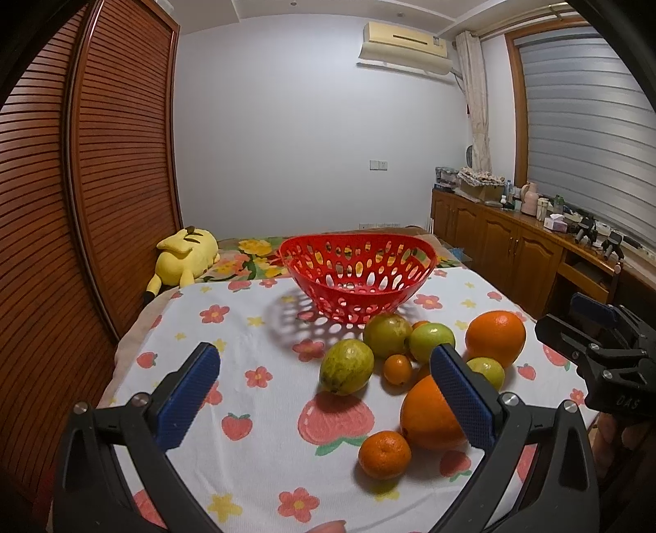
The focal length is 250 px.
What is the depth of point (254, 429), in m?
0.214
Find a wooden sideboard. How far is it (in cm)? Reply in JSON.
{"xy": [512, 254], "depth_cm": 130.5}
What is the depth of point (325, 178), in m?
2.098
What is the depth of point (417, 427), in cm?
16.7
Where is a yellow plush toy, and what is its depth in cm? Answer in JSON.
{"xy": [185, 254], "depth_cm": 92.4}
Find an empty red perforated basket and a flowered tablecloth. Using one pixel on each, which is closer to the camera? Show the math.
Empty red perforated basket: at (356, 276), depth ~ 49.0 cm
Flowered tablecloth: at (263, 402), depth ~ 24.7 cm
Compare the depths: 24.7 < 49.0
Closer: flowered tablecloth
